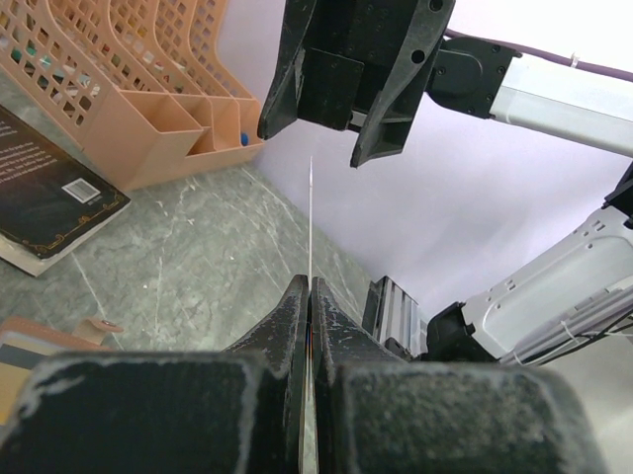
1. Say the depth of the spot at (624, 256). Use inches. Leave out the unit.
14.5
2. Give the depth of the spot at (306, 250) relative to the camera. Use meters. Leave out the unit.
0.633
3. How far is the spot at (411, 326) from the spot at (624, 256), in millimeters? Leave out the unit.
385
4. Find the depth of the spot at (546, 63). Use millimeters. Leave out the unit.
311
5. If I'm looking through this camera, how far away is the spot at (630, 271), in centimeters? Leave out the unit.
37.4
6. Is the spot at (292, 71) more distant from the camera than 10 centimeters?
yes
